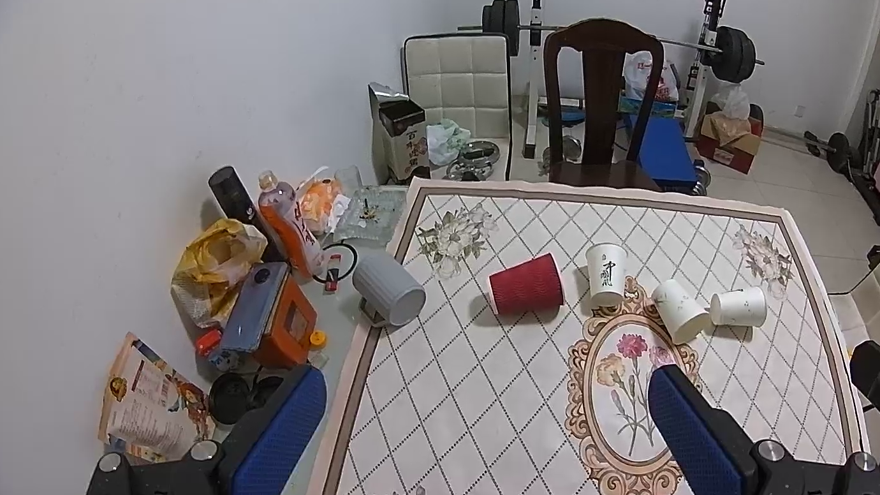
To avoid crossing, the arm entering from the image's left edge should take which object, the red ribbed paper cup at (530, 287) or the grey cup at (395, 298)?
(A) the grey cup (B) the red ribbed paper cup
A

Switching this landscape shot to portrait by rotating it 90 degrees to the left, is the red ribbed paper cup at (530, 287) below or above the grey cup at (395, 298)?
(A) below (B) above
B

